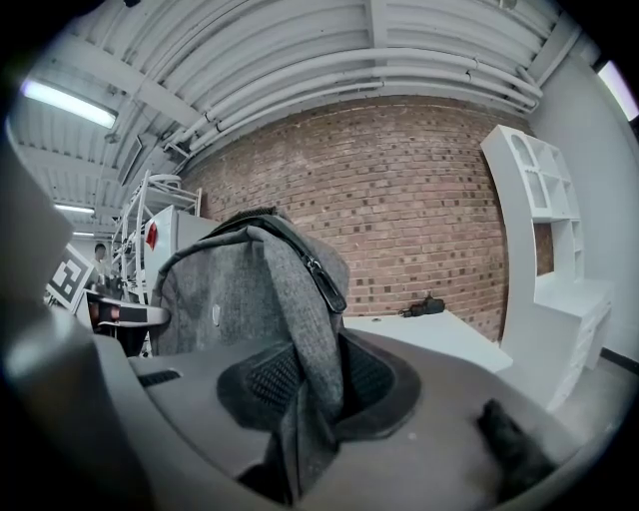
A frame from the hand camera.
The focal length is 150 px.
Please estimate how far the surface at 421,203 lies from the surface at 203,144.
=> Approx. 218.1 cm.
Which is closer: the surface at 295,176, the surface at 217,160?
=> The surface at 295,176.
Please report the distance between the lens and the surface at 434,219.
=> Approx. 86.1 cm.
